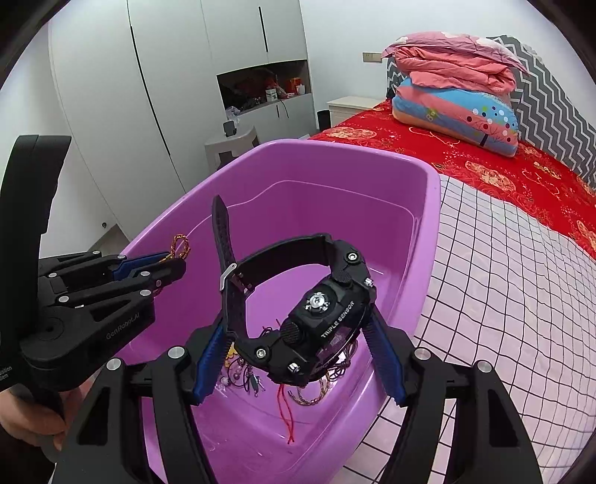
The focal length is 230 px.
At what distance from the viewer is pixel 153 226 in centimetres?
20.8

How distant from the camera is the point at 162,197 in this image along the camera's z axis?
4.306 feet

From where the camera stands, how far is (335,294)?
0.098m

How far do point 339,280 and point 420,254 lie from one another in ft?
0.242

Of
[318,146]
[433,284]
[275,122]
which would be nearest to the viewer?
[318,146]

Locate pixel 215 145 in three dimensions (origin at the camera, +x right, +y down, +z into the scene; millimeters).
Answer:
(-482, -629, 1153)

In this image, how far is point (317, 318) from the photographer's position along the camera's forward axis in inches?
3.70

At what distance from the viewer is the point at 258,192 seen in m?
0.329

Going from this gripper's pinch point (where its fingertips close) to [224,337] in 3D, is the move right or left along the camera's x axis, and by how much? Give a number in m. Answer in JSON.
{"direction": "left", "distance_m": 0.036}

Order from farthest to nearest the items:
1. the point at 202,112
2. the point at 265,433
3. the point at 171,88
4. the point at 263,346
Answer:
the point at 202,112, the point at 171,88, the point at 265,433, the point at 263,346

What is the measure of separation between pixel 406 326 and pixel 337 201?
25.0cm

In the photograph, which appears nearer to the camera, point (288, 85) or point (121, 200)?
point (121, 200)

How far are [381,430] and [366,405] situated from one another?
0.197 meters

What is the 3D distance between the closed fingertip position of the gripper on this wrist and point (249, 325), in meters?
0.216

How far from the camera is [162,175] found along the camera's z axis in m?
1.245

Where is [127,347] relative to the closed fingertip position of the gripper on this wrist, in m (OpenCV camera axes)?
(-0.183, 0.063, 0.048)

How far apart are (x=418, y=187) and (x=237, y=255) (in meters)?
0.261

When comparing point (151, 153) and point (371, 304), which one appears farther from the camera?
point (151, 153)

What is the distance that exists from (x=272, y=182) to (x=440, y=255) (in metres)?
0.321

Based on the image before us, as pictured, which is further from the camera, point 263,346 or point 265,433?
point 265,433

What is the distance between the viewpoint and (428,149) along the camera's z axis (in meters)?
0.691

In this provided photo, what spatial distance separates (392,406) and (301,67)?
251.4 centimetres

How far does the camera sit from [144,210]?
4.090 feet

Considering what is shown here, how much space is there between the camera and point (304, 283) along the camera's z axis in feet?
1.175

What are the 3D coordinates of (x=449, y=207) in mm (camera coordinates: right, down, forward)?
(354, -110, 448)

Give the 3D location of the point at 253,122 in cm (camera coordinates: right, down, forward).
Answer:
(-37.2, -105.9, 159.7)

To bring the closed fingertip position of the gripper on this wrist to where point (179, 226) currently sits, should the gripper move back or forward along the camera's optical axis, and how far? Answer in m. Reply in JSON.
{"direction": "forward", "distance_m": 0.106}
